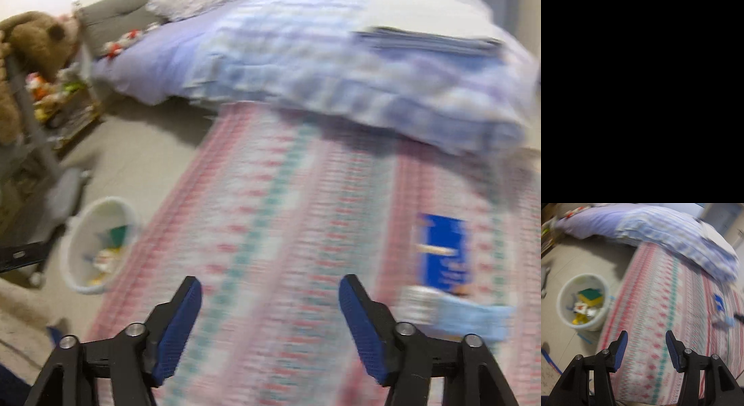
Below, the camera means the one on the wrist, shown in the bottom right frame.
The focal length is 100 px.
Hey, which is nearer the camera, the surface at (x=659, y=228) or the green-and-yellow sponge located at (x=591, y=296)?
the green-and-yellow sponge located at (x=591, y=296)
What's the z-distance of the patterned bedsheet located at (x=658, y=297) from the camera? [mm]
280 millimetres
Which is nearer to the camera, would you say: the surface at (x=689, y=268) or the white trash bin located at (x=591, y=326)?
the white trash bin located at (x=591, y=326)
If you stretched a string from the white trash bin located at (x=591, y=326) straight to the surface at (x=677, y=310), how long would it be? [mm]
255 millimetres
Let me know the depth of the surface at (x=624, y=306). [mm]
246 millimetres
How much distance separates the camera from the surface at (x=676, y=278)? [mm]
332 millimetres
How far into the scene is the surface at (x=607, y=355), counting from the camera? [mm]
68 millimetres
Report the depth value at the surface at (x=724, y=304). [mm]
343 millimetres
